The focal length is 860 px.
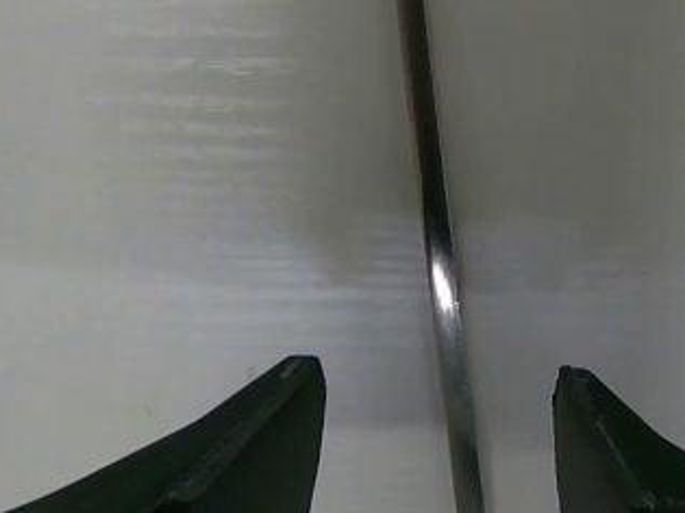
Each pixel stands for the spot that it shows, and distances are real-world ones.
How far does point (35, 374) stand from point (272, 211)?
6.5 centimetres

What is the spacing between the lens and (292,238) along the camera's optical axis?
0.535ft

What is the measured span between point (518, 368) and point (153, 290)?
2.90 inches

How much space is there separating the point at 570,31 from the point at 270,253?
0.068 meters

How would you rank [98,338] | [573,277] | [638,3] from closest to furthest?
1. [638,3]
2. [573,277]
3. [98,338]

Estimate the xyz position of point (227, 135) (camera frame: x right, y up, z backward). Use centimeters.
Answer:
(-2.0, 2.1, -15.5)

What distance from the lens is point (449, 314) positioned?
0.545ft

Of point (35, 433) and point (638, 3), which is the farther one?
point (35, 433)

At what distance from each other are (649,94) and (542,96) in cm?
1.8

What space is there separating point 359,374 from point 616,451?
85mm

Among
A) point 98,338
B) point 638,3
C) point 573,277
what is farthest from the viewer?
point 98,338

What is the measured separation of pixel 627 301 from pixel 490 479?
5.3 centimetres

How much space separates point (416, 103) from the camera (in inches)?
5.81

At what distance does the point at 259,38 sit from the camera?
146 millimetres

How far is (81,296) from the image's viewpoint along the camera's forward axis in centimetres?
17.6

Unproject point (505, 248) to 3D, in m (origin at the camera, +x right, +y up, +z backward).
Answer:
(0.031, 0.001, -0.159)

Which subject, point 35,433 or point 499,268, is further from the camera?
point 35,433

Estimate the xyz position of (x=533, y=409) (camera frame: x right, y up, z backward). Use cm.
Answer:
(4.0, -3.2, -17.5)

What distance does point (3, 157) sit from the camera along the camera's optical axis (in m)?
0.163

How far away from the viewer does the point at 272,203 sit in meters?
0.160

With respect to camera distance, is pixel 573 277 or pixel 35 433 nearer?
pixel 573 277

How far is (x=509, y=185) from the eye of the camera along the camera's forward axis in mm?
153

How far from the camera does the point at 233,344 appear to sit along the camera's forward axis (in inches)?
6.95
